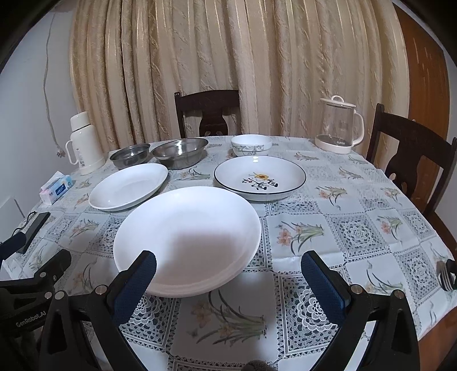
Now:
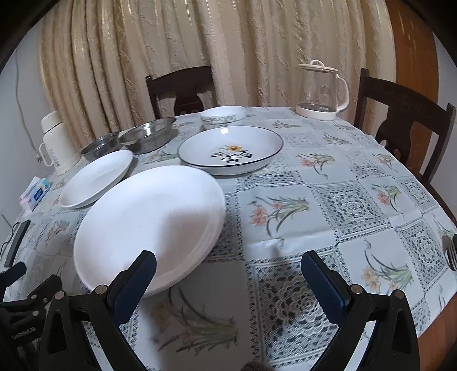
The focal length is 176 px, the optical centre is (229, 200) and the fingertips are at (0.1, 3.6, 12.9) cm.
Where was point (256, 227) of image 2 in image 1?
[282, 246]
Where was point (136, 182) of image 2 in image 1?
[175, 197]
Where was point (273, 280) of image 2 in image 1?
[295, 287]
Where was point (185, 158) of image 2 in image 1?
[221, 182]
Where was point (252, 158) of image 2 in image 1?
[278, 188]
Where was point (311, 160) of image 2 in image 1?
[327, 193]
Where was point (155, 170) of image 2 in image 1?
[193, 189]
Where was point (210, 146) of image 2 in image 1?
[241, 172]
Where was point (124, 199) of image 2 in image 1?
[163, 211]
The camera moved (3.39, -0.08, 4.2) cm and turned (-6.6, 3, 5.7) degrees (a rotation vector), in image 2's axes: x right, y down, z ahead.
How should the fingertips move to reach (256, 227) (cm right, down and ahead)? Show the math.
Match in image 1: (282, 246)
Lens distortion: too large to triangulate
Estimated depth ≈ 19.0 cm
Right of the camera = (x − centre x) × depth / focal length = (256 − 229) × 19.0 / 176 = 2.9 cm
Down from the camera = (y − centre y) × depth / focal length = (227 − 200) × 19.0 / 176 = 2.9 cm
From the fingertips = (right, down, depth) − fingertips = (2.9, 2.9, 19.0) − (0.1, 3.6, 12.9) = (2.8, -0.7, 6.1) cm
Between the fingers? no
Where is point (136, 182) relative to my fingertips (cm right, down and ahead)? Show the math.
Match in image 1: (175, 197)
Lens distortion: too large to triangulate
Estimated depth ≈ 24.6 cm
Right of the camera ≈ -14.6 cm
Down from the camera ≈ -2.9 cm
From the fingertips = (right, down, depth) − fingertips = (-14.6, -2.9, 24.6) − (0.1, 3.6, 12.9) = (-14.7, -6.5, 11.7) cm
Between the fingers? no
